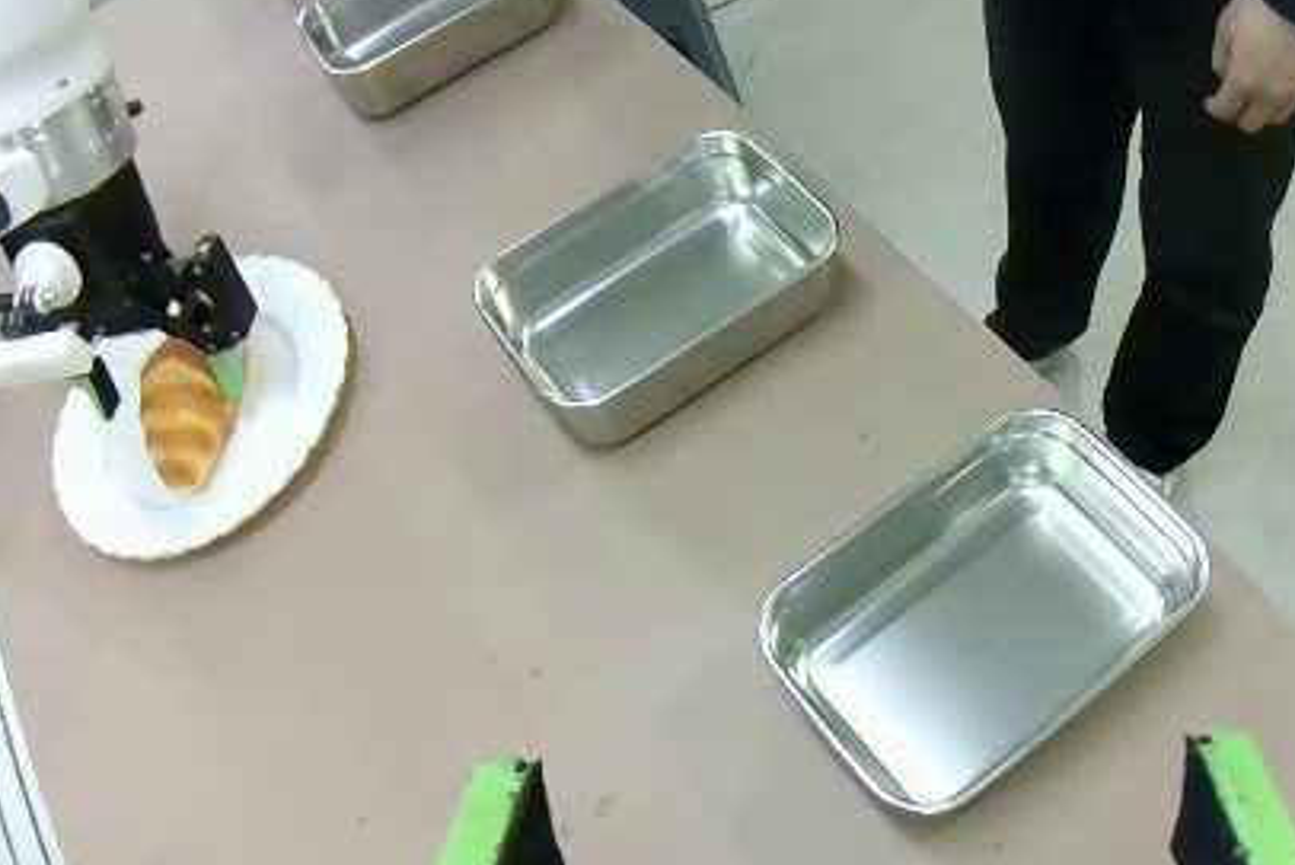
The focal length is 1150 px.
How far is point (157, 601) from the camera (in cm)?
59.9
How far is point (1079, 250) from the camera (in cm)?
142.6
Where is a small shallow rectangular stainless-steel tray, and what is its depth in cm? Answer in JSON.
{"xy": [658, 288], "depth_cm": 67.0}
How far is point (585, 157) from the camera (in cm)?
74.0
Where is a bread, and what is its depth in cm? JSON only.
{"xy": [183, 410], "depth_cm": 61.9}
